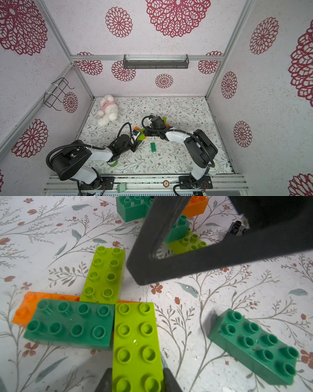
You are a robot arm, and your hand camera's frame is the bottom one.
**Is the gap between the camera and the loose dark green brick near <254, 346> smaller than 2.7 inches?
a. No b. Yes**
a. No

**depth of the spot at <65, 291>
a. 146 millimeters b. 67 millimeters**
a. 146 millimeters

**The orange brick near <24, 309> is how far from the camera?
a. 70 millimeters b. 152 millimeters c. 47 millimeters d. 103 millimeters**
d. 103 millimeters

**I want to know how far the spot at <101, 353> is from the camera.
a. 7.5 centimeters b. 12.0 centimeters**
b. 12.0 centimeters

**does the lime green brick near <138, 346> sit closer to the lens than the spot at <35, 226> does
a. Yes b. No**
a. Yes

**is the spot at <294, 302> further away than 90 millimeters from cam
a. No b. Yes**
b. Yes

